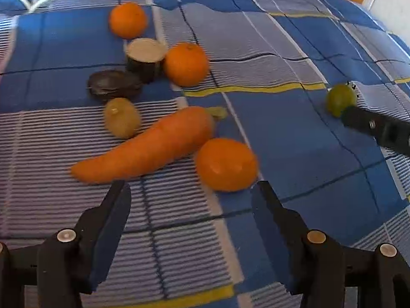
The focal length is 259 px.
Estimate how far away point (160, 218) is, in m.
0.143
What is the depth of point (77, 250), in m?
0.069
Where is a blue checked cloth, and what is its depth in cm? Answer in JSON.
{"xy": [277, 59], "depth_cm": 27.0}
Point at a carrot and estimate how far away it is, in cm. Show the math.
Pixel: (146, 147)
Opposite edges: (80, 181), (213, 118)
Span in the image = √((213 - 80)² + (181 - 118)²) = 147 px
Real span ≈ 9.5 cm
Depth = focal length · real span / span in the image = 259 · 9.5 / 147 = 16.7 cm
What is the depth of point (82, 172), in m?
0.147
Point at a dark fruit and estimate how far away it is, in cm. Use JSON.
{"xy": [115, 84], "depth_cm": 17.8}
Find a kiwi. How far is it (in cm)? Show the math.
Pixel: (122, 117)
Opposite edges: (109, 132), (134, 105)
Span in the image = √((134 - 109)² + (132 - 105)²) = 37 px
Real span ≈ 2.5 cm
Depth = focal length · real span / span in the image = 259 · 2.5 / 37 = 17.5 cm
